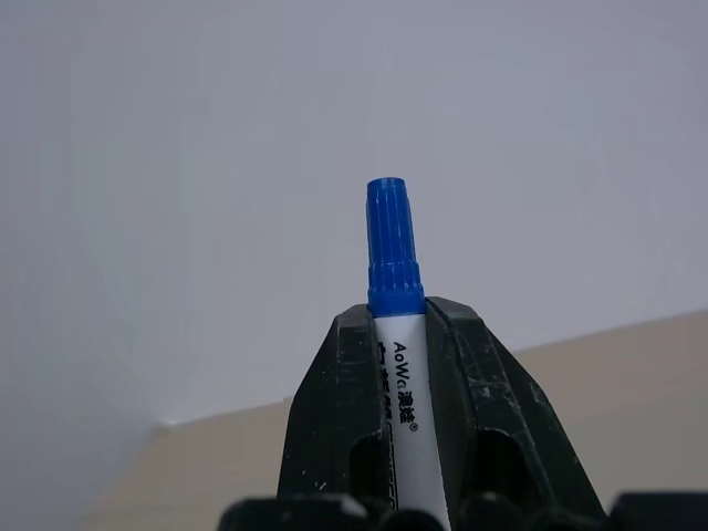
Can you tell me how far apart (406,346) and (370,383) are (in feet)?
0.09

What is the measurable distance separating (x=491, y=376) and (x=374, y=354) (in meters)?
0.02

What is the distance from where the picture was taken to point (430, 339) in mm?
90

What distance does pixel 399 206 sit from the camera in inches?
4.02

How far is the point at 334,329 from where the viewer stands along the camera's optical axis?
0.08 meters

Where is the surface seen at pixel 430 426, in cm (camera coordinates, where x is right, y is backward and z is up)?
(1.5, -8.7, -3.2)

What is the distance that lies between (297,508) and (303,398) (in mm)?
19

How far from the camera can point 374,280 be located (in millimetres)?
98

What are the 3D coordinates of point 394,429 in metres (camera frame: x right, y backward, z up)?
(0.008, -0.087, -0.032)

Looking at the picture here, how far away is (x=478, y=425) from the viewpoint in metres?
0.06

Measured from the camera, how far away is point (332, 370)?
0.07 metres

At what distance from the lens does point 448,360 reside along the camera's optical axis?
7.3cm

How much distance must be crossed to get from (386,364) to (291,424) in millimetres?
33

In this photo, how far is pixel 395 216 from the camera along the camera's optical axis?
10.1 cm

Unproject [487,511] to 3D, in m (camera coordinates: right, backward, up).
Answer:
(0.017, -0.055, -0.031)

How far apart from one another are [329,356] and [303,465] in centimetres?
1.9

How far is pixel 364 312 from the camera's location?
9.2 cm
